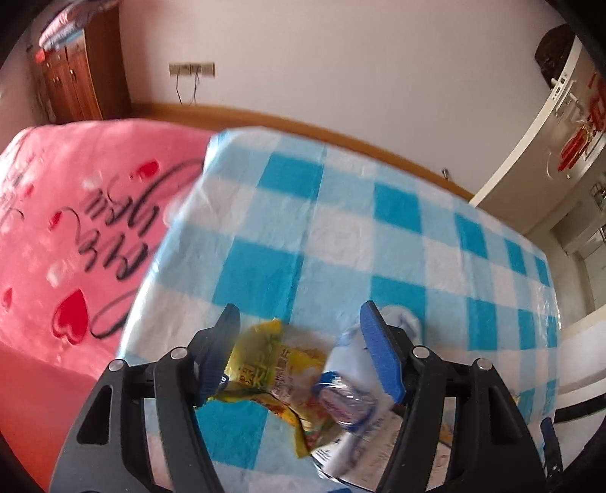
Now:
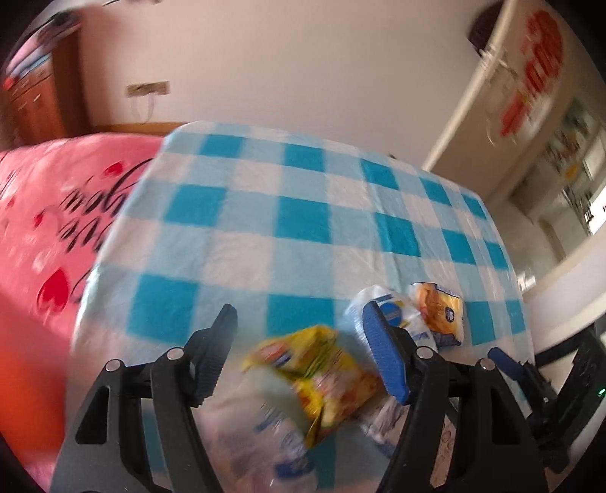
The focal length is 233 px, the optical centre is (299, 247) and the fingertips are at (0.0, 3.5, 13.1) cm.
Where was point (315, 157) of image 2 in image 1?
[412, 208]
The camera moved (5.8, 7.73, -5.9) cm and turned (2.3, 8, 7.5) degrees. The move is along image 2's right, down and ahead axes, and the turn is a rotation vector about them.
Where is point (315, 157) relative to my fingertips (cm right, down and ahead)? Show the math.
Match in image 1: (412, 208)
Lens distortion: too large to triangulate
Depth ≈ 30.1 cm
Right of the camera ≈ 2.2 cm
Down from the camera ≈ -12.4 cm
From the fingertips = (right, down, depth) - fingertips = (2.2, -12.4, 30.1) - (0.0, 3.5, 13.1) = (2.2, -15.9, 17.0) cm
Would closing now pinch that exact spot? no
